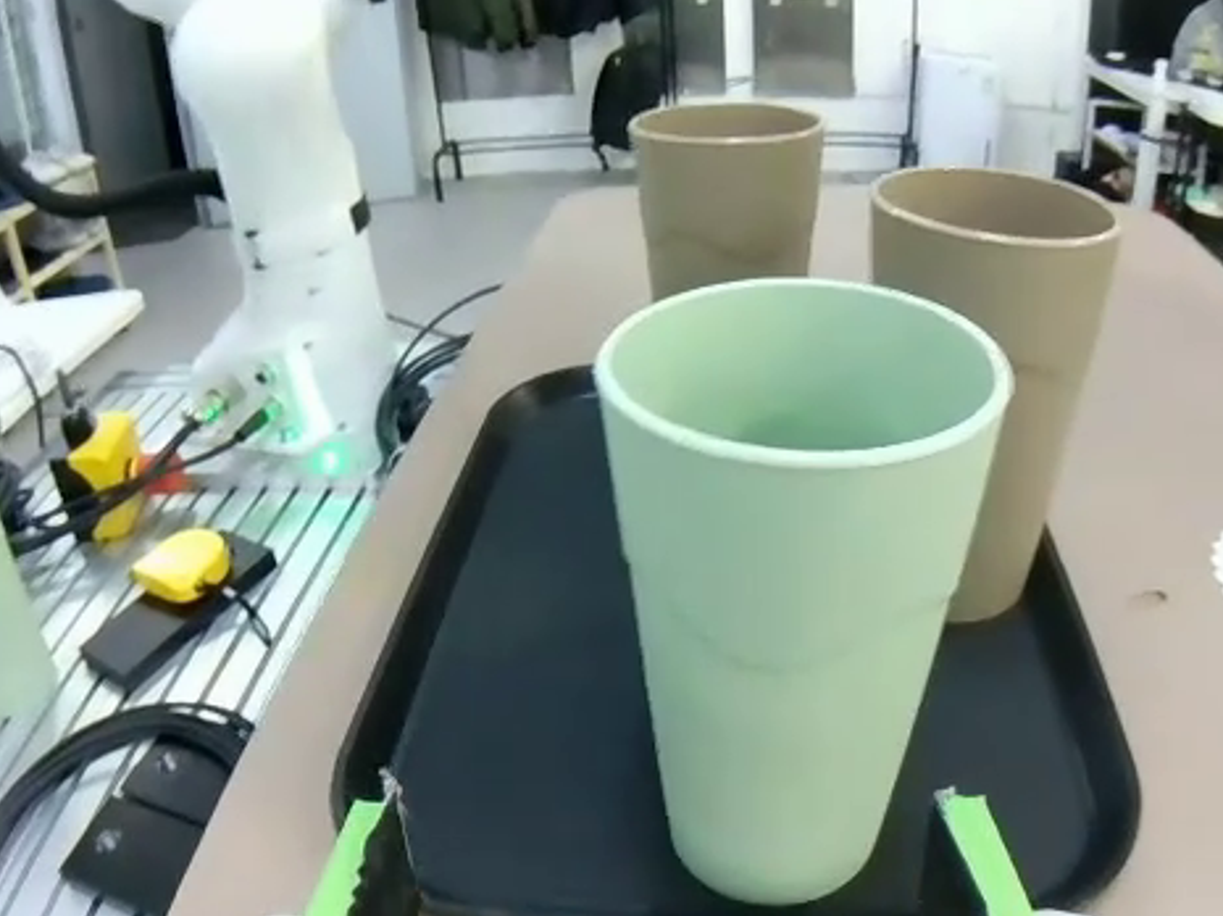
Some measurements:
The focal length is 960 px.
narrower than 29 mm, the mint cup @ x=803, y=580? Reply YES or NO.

NO.

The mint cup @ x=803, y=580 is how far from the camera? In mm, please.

180 mm.

